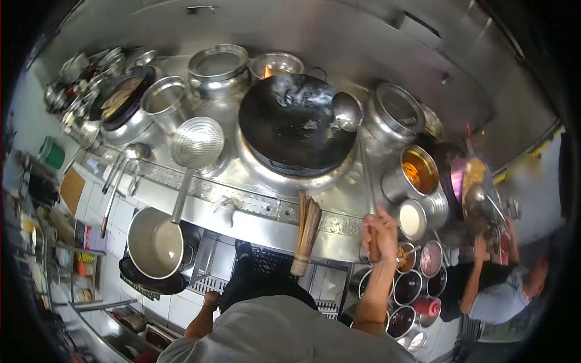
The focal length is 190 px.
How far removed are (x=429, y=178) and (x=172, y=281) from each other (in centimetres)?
136.5

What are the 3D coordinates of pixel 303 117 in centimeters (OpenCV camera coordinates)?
(6.9, -24.6, 77.9)

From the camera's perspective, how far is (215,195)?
68.7cm

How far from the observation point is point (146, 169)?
67.2cm

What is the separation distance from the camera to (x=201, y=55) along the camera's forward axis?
73.0 cm

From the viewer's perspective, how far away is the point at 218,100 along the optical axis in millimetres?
845

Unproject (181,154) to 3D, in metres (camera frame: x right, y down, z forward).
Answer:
(-0.438, -0.082, 0.677)

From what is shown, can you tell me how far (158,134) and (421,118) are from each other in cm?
136.8

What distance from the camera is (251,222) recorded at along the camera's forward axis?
630 millimetres

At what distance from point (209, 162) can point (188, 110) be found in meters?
0.333

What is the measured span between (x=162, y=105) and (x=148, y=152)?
230mm

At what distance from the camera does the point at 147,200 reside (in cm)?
58.4

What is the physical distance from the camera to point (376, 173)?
825 mm

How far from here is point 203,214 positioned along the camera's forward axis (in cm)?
59.6

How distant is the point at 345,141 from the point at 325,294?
3.768ft

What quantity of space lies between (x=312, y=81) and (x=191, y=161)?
0.607 m

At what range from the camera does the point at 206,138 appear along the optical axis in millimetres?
715

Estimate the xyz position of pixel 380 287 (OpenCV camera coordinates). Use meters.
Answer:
(0.220, 0.265, 0.342)
